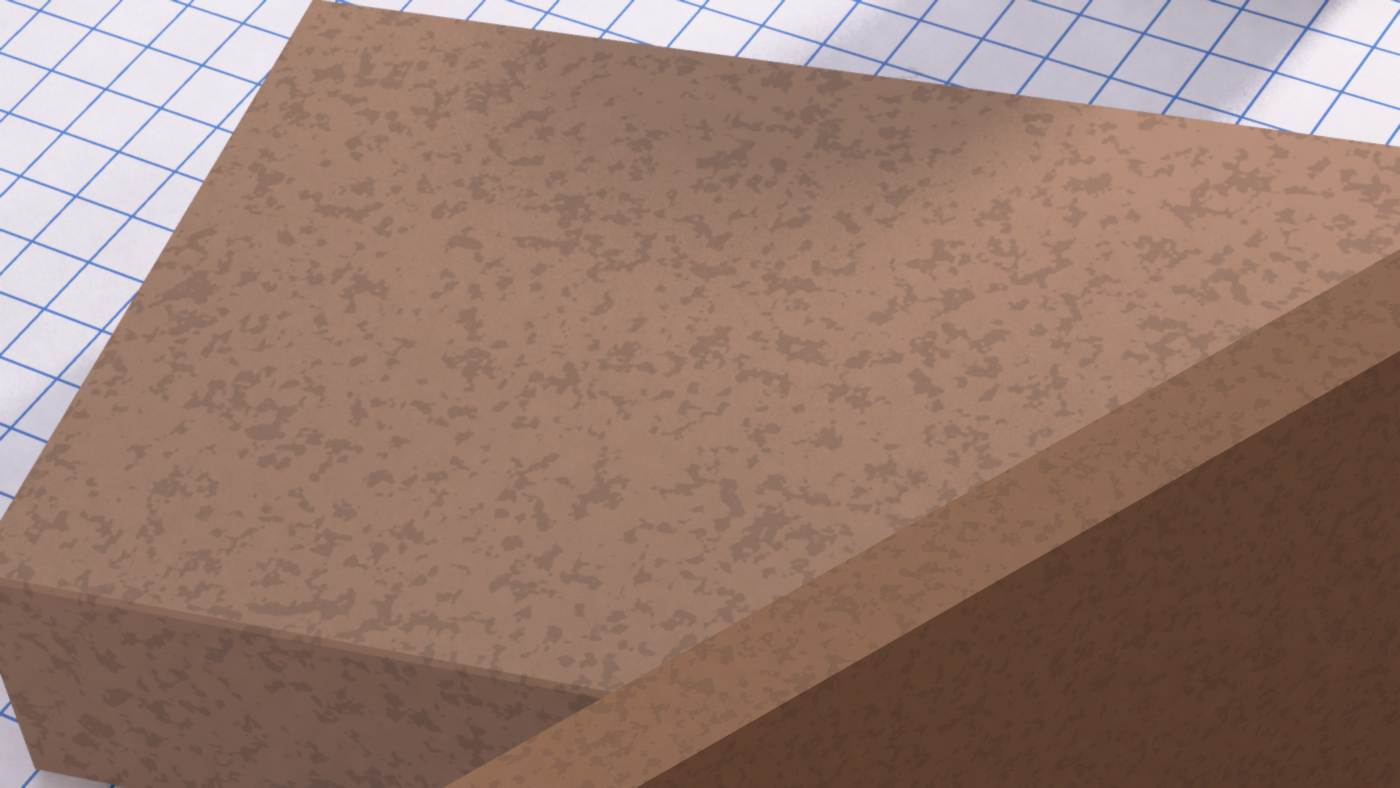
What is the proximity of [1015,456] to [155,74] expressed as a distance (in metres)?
0.224

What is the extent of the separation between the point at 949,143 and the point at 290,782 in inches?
5.65

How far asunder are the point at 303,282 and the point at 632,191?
5.4 centimetres

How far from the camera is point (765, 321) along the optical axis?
0.643 metres

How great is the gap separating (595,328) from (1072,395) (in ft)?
0.246

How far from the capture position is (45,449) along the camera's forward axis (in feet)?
2.107

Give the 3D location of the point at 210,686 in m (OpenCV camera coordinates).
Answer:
(-0.072, 0.043, 0.625)

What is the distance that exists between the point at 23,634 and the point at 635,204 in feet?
0.383

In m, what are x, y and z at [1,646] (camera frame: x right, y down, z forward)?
(-0.105, 0.038, 0.636)

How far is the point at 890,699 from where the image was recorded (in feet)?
1.427

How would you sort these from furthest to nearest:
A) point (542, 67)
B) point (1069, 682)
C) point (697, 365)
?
point (542, 67)
point (697, 365)
point (1069, 682)

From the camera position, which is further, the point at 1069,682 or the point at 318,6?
the point at 318,6

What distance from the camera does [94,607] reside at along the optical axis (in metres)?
0.620

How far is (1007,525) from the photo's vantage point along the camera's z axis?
0.439 meters

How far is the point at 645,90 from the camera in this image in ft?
2.242

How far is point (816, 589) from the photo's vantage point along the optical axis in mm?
436

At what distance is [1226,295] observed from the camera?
0.635 m

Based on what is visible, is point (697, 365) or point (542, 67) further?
point (542, 67)

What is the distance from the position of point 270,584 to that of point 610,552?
0.164ft

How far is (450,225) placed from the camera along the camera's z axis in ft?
2.187

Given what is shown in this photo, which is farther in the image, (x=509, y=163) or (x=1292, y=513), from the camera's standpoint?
(x=509, y=163)

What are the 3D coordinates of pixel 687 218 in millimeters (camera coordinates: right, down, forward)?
(-2, -27, 661)

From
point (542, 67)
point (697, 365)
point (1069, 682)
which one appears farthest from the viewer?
point (542, 67)
